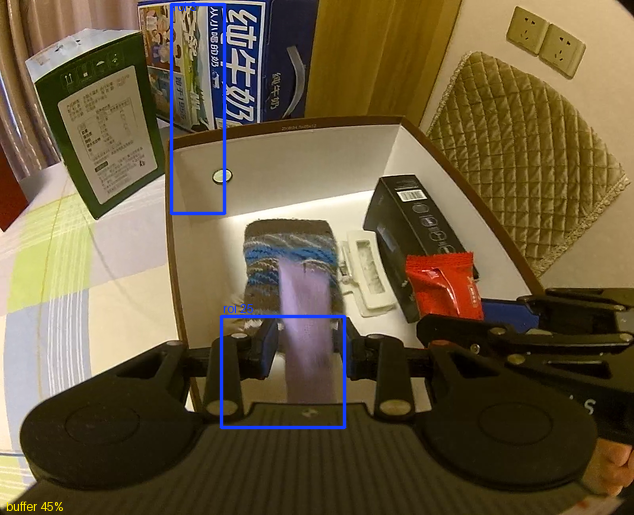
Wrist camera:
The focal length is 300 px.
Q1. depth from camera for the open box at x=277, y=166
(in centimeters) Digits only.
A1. 28.7

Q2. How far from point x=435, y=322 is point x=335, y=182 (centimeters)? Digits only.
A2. 22.9

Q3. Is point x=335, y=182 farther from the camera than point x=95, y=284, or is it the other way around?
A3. point x=335, y=182

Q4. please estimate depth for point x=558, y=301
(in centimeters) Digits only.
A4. 12.5

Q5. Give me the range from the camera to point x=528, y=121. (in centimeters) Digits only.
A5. 39.6

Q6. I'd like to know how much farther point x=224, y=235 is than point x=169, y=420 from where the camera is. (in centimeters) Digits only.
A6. 25.6

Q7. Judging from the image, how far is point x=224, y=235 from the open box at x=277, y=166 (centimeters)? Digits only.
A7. 9.3

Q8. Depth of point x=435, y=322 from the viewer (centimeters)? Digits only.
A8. 14.3

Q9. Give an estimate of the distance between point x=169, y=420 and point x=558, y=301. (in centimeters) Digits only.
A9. 18.9

